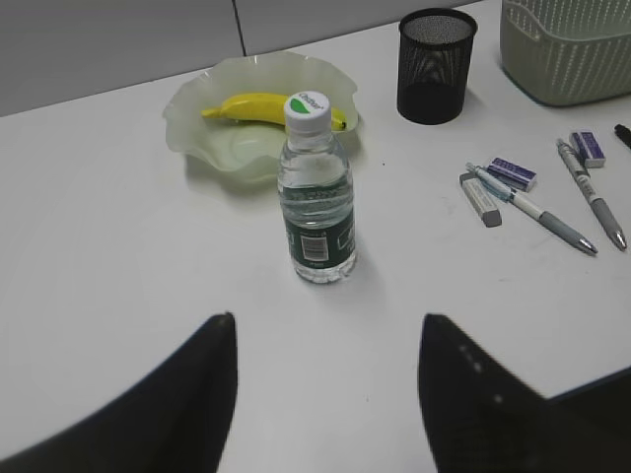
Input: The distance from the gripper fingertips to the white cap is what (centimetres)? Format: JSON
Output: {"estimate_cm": 21.9}
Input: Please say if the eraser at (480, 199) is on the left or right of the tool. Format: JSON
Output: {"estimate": "right"}
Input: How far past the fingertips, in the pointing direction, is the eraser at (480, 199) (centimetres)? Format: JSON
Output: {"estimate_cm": 34.6}
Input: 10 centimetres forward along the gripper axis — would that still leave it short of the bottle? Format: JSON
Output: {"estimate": true}
